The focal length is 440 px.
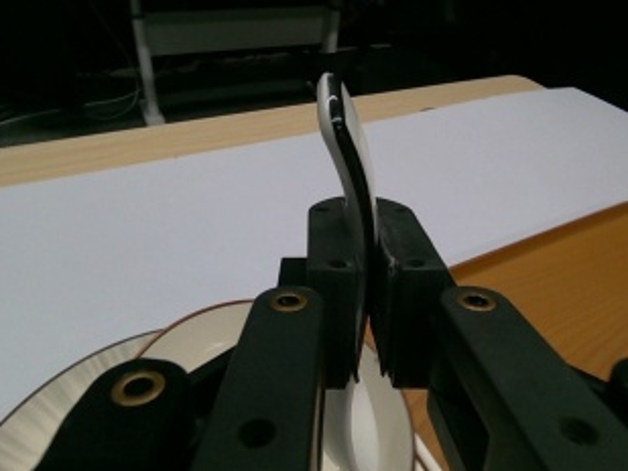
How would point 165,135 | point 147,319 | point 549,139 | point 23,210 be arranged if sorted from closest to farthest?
1. point 147,319
2. point 23,210
3. point 165,135
4. point 549,139

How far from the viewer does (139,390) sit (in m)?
0.062

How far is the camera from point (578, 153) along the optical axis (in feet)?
1.625

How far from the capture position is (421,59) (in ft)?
4.121

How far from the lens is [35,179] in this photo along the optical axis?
40.3cm

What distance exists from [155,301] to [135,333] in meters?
0.027

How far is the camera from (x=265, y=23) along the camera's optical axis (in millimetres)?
1628

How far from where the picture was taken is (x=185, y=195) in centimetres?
37.8

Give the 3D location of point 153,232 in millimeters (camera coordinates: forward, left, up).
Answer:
(343, 123, 2)

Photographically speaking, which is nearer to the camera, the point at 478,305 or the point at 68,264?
the point at 478,305

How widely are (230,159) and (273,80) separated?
1.711m

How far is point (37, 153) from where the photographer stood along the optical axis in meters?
0.436

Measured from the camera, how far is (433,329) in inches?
3.08

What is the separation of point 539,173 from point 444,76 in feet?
2.703

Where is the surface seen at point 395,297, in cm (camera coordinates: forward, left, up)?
(8.2, -1.5, -1.2)

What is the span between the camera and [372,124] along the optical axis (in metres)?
0.497

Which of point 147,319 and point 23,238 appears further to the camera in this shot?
point 23,238

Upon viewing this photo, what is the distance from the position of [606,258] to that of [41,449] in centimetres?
40.5

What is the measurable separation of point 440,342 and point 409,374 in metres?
0.014

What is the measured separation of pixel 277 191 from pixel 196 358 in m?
0.217

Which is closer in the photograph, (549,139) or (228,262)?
(228,262)

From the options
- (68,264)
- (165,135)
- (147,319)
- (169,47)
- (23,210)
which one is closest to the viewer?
(147,319)

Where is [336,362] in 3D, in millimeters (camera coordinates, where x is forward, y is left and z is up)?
(86, -4, -25)
